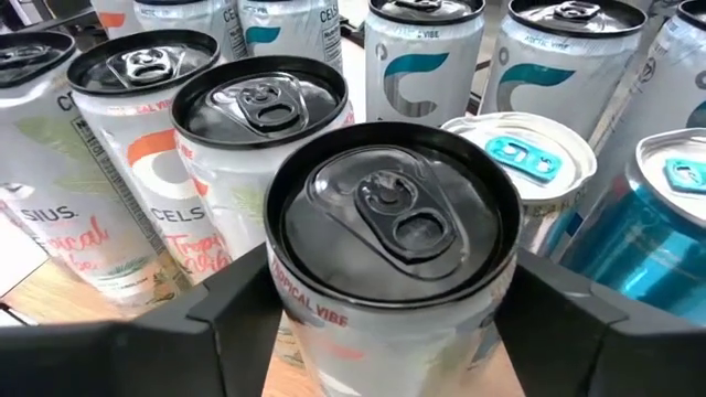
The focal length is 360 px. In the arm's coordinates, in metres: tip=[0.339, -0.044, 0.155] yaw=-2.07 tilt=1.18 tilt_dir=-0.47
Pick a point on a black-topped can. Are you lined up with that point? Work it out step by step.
Black-topped can: pixel (394, 237)
Where the gripper would land if lowered straight down: (386, 256)
Offset right in the image ≈ 0.000 m
Offset up in the image ≈ -0.019 m, after correcting for the viewing angle (in raw pixels, the point is above the landing spot)
Image right, in the arm's axes = (cos(yaw), sin(yaw)) = (cos(-2.07), sin(-2.07)) = (-0.479, -0.878)
Image up, in the arm's axes = (-sin(yaw), cos(yaw)) = (0.878, -0.479)
Move = offset right × image right + offset up × image up = 0.000 × (-0.479, -0.878) + (-0.019) × (0.878, -0.479) = (-0.017, 0.009) m
Target = tip + move = (0.339, -0.044) + (-0.017, 0.009) = (0.322, -0.035) m
Length of the move = √((-0.017)² + 0.009²) = 0.019 m
Lined up (within 0.02 m)? 0.019 < 0.02, so yes
